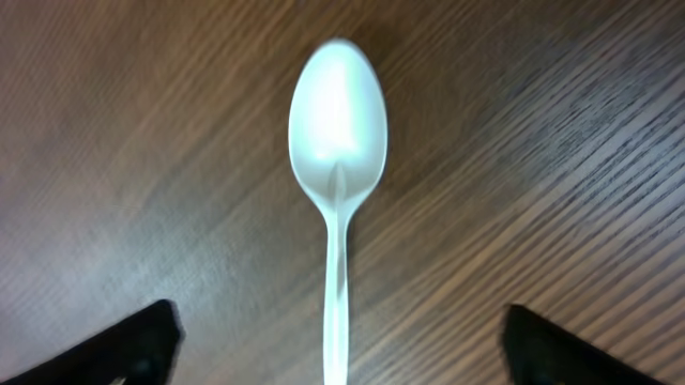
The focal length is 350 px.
Would a 0.9 in advance of the TCP along its approach vector fall short of the pale handle?
Yes.
Homework: in the wrist camera image, how far above or below the gripper axis is the pale handle? (Unit: inches) Answer in a sentence.
Offset is 1.8 in down.
